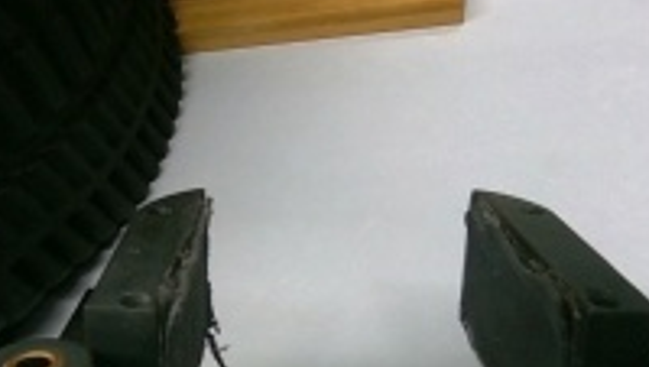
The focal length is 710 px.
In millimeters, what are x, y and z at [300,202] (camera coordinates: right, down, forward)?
(-6, 5, 182)

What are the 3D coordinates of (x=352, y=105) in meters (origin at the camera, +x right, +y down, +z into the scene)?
(0.008, -0.022, 0.203)

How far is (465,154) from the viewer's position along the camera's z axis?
7.06 inches

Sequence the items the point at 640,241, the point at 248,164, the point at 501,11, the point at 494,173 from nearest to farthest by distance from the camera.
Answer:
the point at 640,241 < the point at 494,173 < the point at 248,164 < the point at 501,11

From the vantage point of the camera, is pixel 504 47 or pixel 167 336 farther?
pixel 504 47

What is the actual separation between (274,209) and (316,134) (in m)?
0.03

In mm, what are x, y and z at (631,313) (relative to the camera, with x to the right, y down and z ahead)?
(31, 13, 72)

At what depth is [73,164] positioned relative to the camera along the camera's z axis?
0.17m

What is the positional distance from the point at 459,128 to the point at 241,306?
7.3 cm

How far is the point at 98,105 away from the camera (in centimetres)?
17.9

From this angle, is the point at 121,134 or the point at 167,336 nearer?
the point at 167,336

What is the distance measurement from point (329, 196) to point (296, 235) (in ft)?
0.05

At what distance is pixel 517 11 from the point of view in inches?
8.45

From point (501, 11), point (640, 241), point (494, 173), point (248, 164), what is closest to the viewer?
point (640, 241)

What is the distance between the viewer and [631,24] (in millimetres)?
199

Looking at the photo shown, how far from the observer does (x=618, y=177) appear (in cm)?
16.3

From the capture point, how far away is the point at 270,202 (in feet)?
0.60

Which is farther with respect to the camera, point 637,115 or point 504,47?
point 504,47

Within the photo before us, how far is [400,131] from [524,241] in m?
0.10

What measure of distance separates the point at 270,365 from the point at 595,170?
0.283 ft

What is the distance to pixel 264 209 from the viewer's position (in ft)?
0.60

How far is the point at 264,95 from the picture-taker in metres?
0.22

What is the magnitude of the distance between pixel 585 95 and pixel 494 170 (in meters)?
0.03
